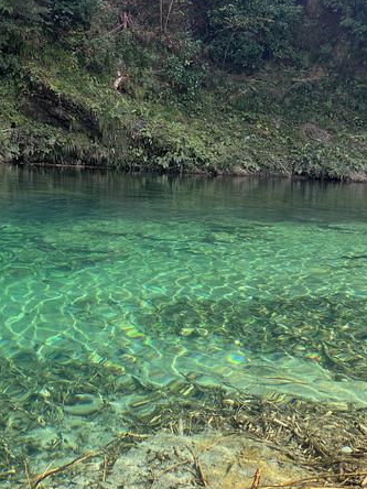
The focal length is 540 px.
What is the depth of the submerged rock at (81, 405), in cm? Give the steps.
Edges: (63, 406), (104, 404)
True size ≈ 26.2 cm
Size in the image = sqrt((104 - 63)^2 + (406 - 404)^2) = 41 px
Distance = focal length * true size / size in the image = 540 * 26.2 / 41 = 345.1 cm
